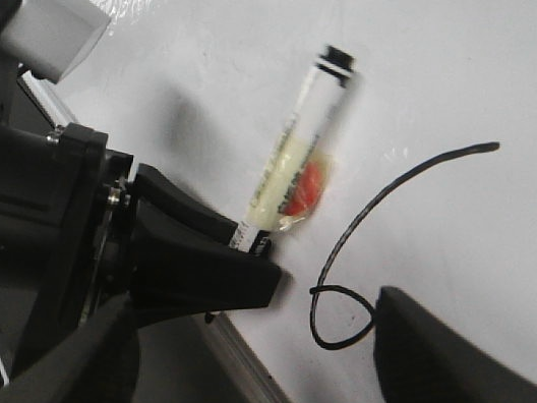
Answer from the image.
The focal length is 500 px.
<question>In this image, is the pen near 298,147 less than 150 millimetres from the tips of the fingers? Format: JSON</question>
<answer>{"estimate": true}</answer>
